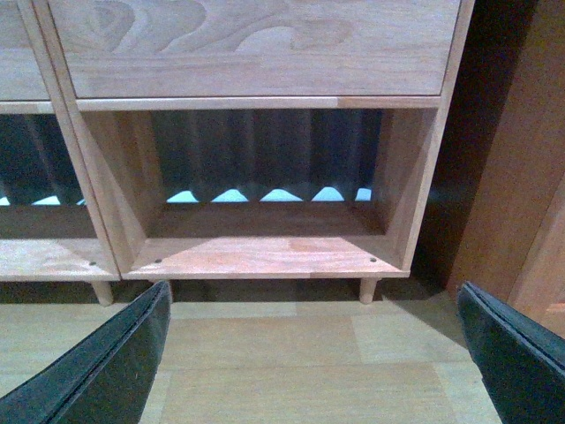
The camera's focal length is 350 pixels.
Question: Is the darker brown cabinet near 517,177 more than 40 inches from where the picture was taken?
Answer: No

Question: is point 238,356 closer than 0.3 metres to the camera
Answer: No

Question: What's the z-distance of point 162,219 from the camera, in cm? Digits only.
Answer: 87.3

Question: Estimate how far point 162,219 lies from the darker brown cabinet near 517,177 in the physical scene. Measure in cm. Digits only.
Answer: 74.5

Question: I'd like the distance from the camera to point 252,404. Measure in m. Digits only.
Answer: 0.608

